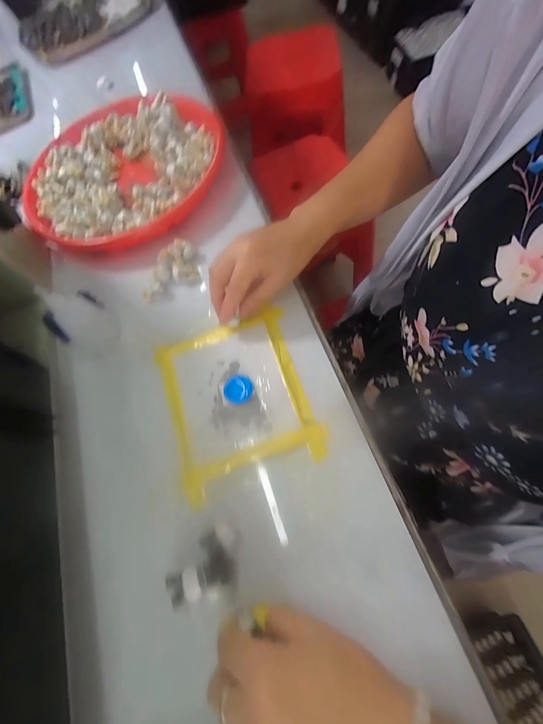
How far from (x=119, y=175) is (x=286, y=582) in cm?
56.1

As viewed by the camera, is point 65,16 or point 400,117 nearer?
point 400,117

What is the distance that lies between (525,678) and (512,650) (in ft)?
0.16

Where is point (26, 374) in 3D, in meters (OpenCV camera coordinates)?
(-0.240, 0.012, 0.302)

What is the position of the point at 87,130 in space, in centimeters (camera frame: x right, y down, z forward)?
(-28.8, -36.3, 48.2)

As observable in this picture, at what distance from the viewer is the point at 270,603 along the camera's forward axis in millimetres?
223

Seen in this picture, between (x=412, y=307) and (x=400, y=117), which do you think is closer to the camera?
(x=412, y=307)

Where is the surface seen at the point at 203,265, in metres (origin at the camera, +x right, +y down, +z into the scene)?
(-0.084, -0.119, 0.381)

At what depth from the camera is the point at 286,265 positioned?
0.31 metres

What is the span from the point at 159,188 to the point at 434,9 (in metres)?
2.26

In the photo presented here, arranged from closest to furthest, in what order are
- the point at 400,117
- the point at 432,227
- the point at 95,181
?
the point at 432,227
the point at 400,117
the point at 95,181

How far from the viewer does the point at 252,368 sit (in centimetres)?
31.6

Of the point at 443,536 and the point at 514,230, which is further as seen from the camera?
the point at 443,536

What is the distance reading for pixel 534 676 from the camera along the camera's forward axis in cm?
72.6

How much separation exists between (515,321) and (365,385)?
206 mm

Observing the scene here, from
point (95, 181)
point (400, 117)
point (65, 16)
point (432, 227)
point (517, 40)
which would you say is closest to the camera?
point (517, 40)

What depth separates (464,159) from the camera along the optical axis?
216 millimetres

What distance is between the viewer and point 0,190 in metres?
0.48

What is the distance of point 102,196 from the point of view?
0.43 metres

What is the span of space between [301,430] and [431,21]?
2419 millimetres

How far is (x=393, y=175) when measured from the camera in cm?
34.0

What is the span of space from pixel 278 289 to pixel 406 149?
8.30 inches

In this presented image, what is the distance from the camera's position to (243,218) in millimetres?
406
